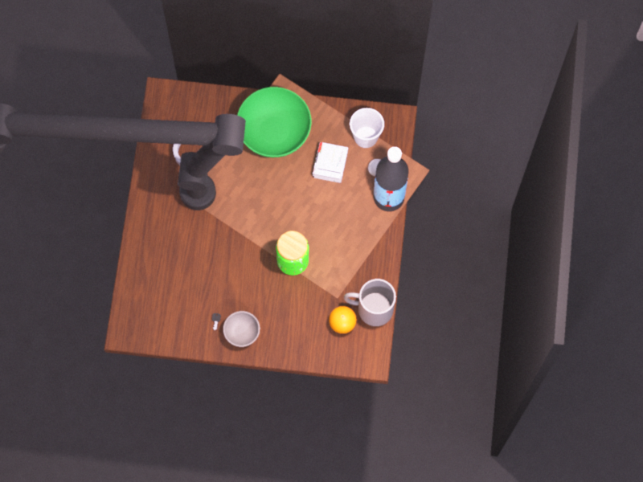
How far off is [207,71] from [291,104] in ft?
2.27

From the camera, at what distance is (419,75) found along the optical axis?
4.57 meters

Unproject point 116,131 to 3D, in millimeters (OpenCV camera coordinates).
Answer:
(-451, -241, 3646)

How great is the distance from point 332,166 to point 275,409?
88.7 centimetres

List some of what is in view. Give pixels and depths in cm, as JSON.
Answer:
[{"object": "cup", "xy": [366, 127], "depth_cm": 408.2}, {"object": "bottle", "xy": [391, 181], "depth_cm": 383.3}]

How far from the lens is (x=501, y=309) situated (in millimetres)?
4697

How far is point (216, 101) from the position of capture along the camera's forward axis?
410.7cm

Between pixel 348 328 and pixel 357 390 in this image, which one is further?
pixel 357 390

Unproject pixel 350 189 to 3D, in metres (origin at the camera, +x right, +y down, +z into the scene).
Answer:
(0.069, -0.124, 4.038)

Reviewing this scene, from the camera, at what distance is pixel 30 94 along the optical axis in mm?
4890

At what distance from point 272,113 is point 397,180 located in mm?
430

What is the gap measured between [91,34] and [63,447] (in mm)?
1241

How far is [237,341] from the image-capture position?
3.92 metres

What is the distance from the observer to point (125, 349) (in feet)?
12.85

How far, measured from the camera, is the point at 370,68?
179.43 inches

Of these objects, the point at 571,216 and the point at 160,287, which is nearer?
the point at 571,216

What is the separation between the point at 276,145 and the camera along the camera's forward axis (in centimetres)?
406.6
